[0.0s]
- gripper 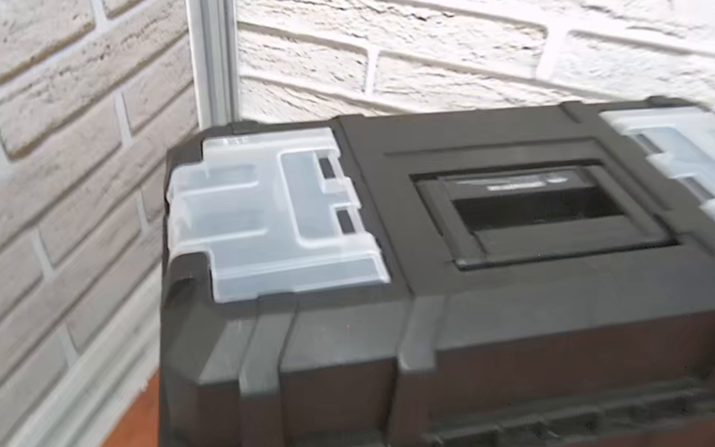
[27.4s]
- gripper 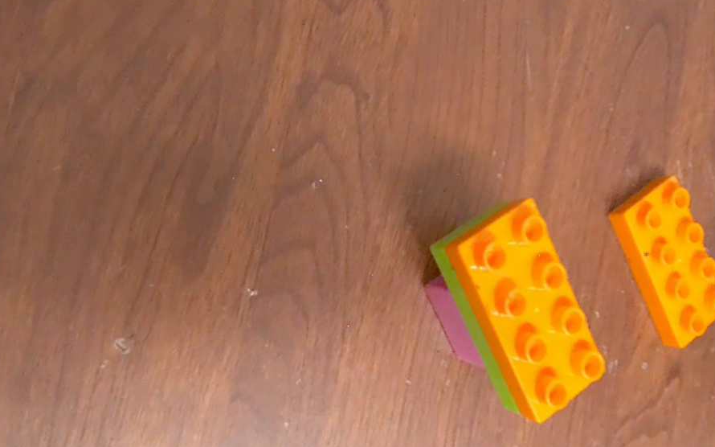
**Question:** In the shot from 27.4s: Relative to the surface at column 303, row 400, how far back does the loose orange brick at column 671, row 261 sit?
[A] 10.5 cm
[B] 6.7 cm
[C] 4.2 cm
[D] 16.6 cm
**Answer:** [C]

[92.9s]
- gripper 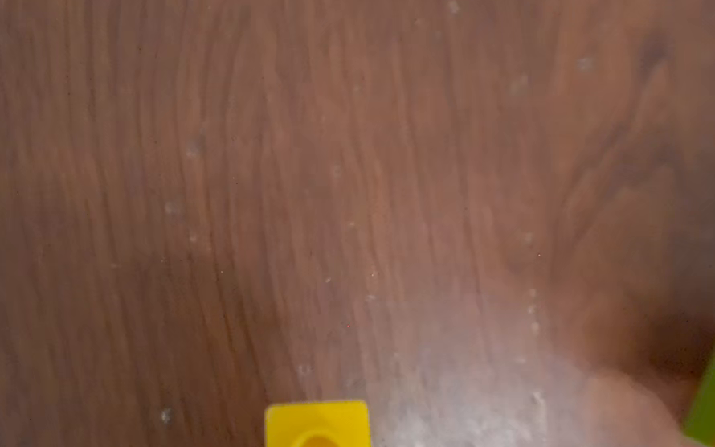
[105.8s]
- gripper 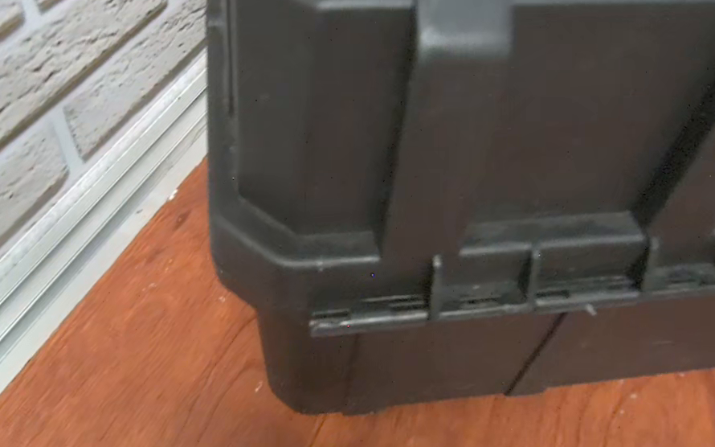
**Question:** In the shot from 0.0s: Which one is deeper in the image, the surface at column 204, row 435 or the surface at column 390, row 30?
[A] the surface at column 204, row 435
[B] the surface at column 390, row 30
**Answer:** [B]

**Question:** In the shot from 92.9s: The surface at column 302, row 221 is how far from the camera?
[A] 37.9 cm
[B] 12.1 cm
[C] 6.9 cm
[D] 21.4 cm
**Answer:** [B]

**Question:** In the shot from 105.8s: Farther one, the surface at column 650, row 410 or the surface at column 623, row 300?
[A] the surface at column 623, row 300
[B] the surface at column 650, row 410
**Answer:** [B]

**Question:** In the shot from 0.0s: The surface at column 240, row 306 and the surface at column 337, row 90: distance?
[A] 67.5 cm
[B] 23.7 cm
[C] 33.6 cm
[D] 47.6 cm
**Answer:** [C]

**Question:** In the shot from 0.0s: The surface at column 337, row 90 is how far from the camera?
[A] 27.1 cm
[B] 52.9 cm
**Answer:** [B]

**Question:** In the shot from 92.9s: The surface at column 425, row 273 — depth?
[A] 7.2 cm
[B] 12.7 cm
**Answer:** [B]

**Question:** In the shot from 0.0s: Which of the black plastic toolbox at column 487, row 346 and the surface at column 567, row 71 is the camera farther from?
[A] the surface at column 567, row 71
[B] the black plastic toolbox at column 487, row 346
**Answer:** [A]

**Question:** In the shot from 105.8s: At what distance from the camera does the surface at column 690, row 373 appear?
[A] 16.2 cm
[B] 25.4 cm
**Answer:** [B]

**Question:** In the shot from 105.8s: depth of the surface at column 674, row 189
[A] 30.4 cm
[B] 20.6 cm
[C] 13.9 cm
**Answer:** [C]

